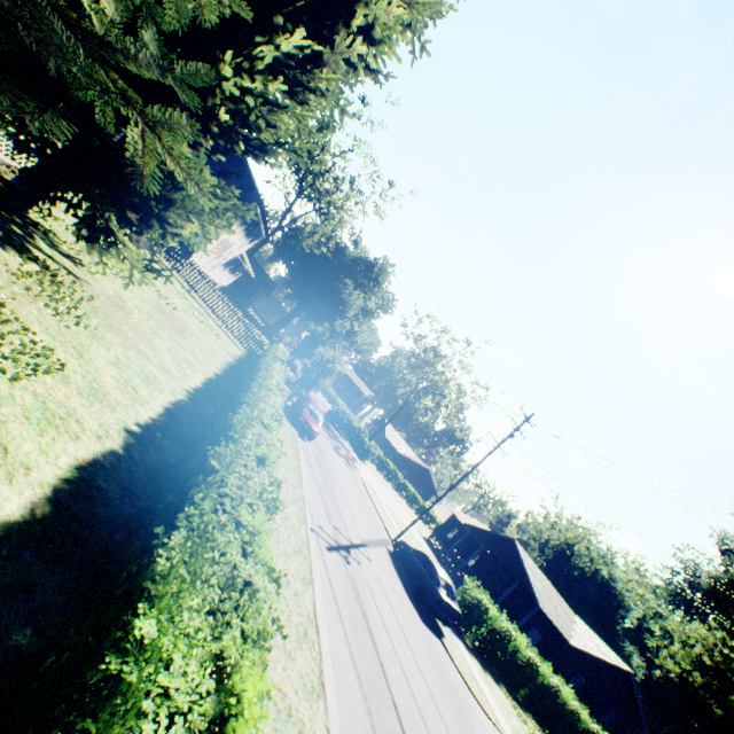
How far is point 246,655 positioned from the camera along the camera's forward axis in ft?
9.11

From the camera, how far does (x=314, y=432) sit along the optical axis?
22109 millimetres

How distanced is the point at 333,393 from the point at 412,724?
70252 millimetres

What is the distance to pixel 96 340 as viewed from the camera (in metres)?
8.42

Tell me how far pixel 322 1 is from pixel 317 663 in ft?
46.6

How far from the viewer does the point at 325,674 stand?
6.44 meters

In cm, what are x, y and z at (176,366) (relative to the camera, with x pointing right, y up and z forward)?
(-612, 2, 1176)

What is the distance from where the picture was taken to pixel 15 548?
12.1 ft

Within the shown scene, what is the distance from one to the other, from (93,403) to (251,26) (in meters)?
9.09

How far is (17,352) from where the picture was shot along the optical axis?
5738mm

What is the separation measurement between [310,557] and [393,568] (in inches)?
382

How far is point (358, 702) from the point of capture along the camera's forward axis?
693 centimetres

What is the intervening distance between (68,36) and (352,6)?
9.78 metres

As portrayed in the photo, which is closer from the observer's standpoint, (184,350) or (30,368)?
(30,368)

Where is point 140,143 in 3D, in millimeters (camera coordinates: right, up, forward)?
(-1541, 1517, 2496)

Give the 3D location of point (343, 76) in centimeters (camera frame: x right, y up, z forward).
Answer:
(-71, 875, 1104)

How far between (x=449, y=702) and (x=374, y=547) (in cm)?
681

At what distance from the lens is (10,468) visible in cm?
428

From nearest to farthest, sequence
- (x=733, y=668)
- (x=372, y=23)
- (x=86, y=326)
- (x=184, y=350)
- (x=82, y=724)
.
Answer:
(x=82, y=724), (x=86, y=326), (x=372, y=23), (x=184, y=350), (x=733, y=668)

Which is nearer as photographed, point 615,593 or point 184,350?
point 184,350

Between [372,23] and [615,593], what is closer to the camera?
[372,23]

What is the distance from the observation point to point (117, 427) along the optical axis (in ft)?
21.9

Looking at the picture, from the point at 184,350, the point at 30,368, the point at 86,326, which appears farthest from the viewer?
the point at 184,350
